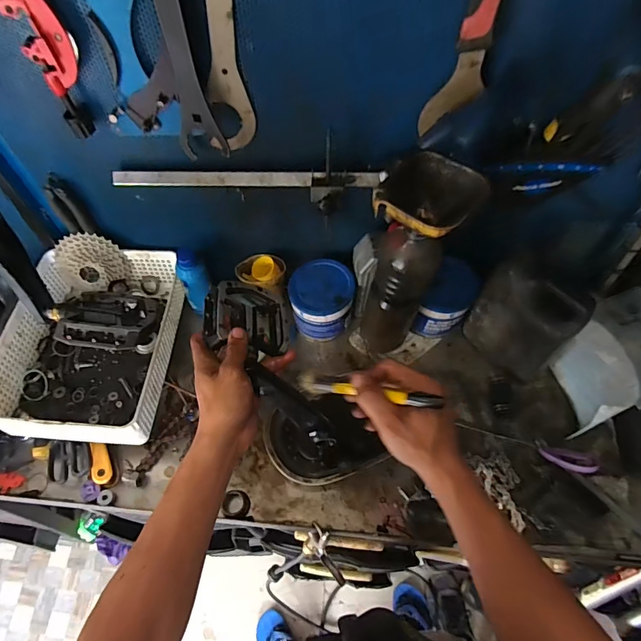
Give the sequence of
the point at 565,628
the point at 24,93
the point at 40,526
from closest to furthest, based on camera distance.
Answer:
the point at 565,628 → the point at 24,93 → the point at 40,526

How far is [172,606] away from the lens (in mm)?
334

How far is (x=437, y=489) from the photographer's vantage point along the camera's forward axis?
40.8 centimetres

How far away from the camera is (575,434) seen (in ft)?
2.060

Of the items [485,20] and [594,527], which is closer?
[485,20]

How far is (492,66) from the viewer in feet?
1.590

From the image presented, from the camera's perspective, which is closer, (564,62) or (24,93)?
(564,62)

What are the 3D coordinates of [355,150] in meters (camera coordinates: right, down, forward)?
(0.038, -0.211, 0.588)

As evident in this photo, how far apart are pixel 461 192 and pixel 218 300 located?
0.294m

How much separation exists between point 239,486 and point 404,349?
35.0cm

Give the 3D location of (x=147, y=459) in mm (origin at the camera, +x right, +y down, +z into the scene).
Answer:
(-274, 220, 621)

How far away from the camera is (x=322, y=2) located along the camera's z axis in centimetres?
47.1

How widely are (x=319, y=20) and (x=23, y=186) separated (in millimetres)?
493

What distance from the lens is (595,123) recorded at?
488 mm

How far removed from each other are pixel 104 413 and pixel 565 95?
0.694 m

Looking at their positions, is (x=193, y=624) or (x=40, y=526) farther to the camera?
(x=193, y=624)

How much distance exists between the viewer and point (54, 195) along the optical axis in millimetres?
630

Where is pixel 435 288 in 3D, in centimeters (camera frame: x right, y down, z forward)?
(17.2, -4.3, 70.4)

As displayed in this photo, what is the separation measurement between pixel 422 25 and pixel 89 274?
597 millimetres

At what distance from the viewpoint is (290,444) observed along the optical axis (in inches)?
25.44

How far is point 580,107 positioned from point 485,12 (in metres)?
0.133

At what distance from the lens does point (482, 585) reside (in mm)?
387

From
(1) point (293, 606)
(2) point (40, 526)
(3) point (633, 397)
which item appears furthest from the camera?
(1) point (293, 606)
